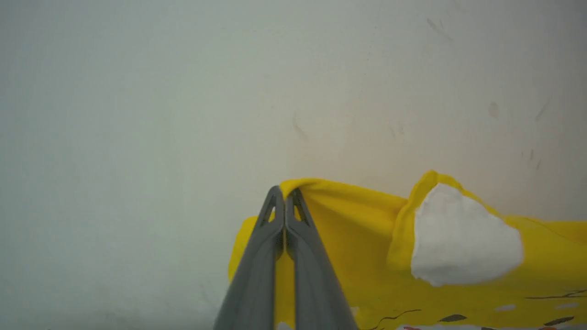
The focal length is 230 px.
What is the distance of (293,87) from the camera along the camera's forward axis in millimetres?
219

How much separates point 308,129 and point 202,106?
11.0 cm

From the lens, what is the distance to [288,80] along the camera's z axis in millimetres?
217

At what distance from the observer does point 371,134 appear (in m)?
0.24

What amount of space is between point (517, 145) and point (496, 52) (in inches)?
4.28

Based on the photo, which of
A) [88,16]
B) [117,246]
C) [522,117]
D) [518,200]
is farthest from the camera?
[117,246]

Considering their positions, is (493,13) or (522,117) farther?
(522,117)

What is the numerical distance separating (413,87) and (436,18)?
0.06 m

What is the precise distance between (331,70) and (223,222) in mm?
219

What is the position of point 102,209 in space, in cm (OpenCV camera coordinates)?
(-24.4, 6.5, 28.2)

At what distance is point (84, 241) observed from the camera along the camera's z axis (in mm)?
309

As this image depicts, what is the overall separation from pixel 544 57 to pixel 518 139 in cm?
8.4

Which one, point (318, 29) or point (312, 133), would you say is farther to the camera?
point (312, 133)

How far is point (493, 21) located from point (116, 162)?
1.343 ft

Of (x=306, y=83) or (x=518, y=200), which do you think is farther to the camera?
(x=518, y=200)

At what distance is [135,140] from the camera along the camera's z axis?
0.24m

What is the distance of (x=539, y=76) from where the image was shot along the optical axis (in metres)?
0.21

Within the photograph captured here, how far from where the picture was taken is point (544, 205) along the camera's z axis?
0.891 ft

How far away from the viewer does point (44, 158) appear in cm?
25.4

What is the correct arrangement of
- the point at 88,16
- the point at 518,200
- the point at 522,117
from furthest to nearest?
the point at 518,200, the point at 522,117, the point at 88,16

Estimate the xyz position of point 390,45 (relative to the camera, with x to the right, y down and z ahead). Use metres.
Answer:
(0.088, -0.102, 0.203)

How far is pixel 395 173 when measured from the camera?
0.838 ft

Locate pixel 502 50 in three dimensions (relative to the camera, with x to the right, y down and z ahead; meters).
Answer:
(0.195, -0.101, 0.202)
